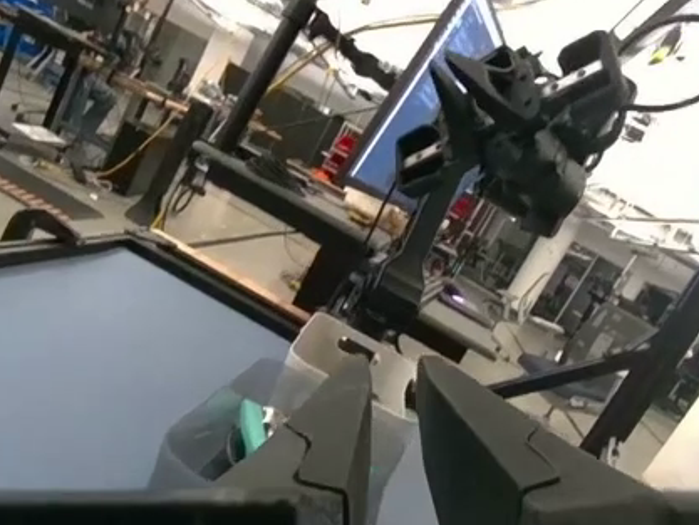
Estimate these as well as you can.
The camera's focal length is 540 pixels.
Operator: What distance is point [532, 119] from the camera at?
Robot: 40.7 cm
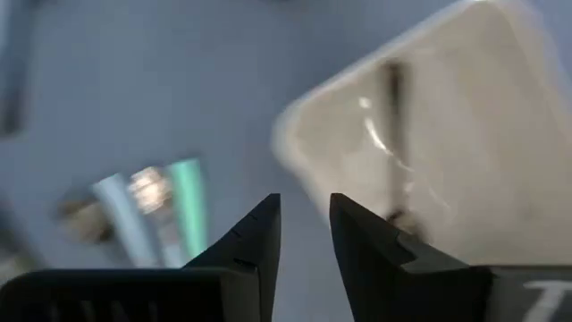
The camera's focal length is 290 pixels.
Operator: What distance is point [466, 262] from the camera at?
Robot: 25.0 cm
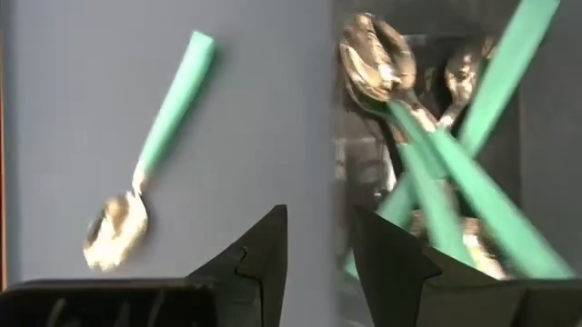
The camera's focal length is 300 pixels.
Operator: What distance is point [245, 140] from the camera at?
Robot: 22.8 cm
